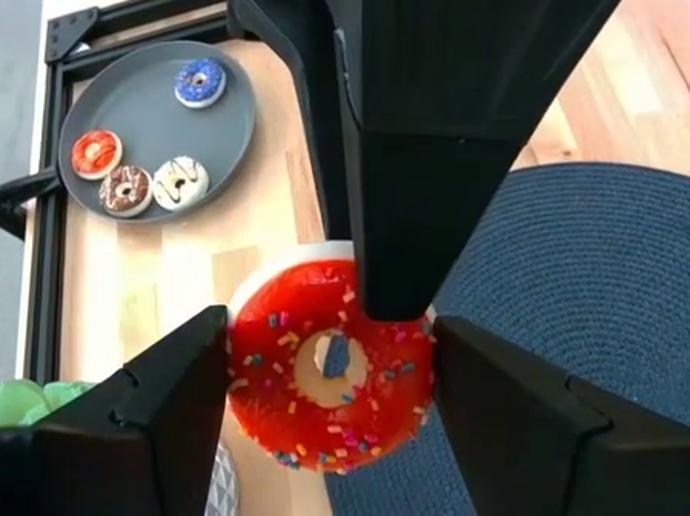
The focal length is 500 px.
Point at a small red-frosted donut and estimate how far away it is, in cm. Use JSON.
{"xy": [326, 423], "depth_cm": 9.9}
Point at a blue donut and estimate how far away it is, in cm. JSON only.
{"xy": [200, 79], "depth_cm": 47.3}
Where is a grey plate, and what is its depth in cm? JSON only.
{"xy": [128, 103], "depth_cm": 49.6}
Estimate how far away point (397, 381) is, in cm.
9.7
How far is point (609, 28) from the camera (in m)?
0.420
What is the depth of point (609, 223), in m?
0.361
